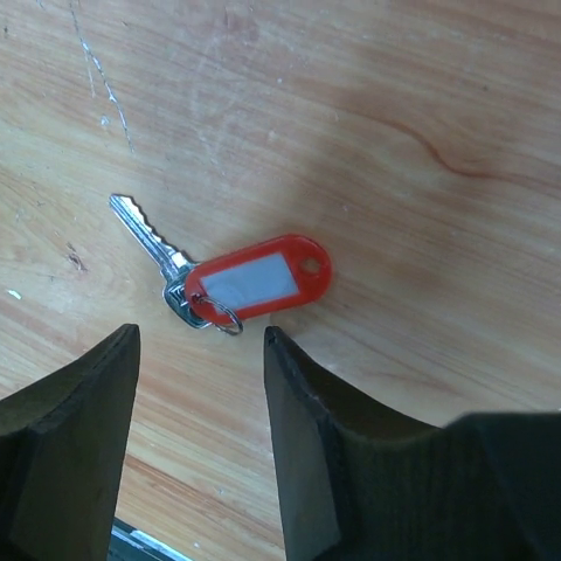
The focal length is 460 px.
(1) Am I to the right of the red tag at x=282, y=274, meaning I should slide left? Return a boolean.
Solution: False
